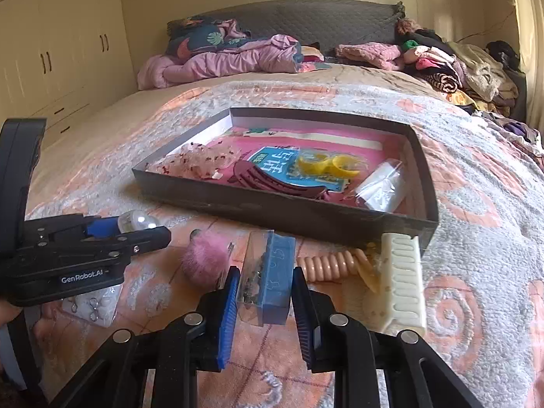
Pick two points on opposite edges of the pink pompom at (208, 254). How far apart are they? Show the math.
Actual size ≈ 3.6 cm
Edges: (195, 284), (218, 234)
Apparent size = sqrt((218 - 195)^2 + (284 - 234)^2) = 55 px
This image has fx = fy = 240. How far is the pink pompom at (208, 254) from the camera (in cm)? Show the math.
Distance from the camera = focal length * actual size / apparent size = 240 * 3.6 / 55 = 15.7 cm
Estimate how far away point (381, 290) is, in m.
0.12
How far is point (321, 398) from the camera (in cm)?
9.9
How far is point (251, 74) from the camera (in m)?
1.11
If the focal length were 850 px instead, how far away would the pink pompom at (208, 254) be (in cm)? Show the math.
Distance from the camera = focal length * actual size / apparent size = 850 * 3.6 / 55 = 55.6 cm
